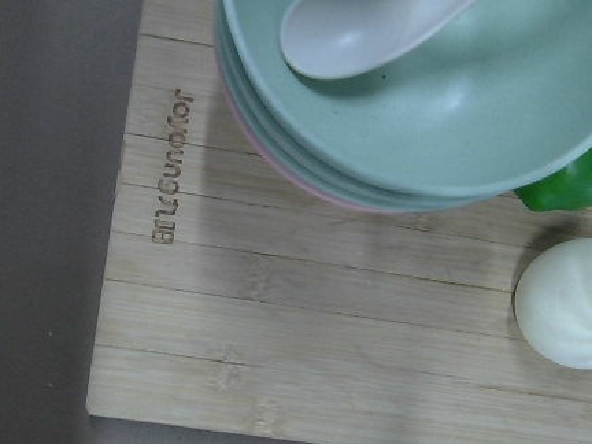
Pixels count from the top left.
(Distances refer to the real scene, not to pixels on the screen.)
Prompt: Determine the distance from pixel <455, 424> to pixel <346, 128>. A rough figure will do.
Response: 6 inches

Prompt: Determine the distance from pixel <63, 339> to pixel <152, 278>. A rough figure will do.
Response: 2 inches

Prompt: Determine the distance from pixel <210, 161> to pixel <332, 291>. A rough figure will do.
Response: 3 inches

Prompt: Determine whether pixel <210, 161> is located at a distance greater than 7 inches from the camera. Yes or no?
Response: Yes

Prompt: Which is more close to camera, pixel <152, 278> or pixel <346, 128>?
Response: Pixel <346, 128>

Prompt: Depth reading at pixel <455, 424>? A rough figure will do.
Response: 12 inches

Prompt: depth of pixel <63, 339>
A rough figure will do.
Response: 12 inches

